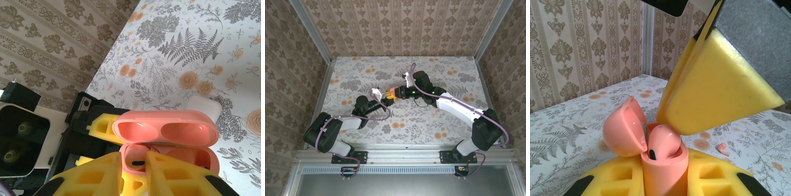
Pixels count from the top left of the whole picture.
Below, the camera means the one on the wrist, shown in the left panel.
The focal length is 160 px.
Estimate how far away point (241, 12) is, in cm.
30.5
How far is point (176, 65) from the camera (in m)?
0.366
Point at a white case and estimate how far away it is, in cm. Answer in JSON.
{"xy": [206, 106], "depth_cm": 27.2}
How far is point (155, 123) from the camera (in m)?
0.089
